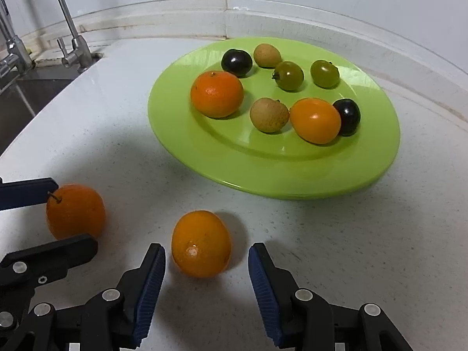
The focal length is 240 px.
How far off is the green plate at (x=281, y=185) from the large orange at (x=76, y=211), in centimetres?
12 cm
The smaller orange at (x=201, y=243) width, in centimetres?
3 cm
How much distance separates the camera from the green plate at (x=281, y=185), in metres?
0.13 m
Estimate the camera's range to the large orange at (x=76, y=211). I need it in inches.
5 in
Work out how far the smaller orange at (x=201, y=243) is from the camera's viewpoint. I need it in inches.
4 in
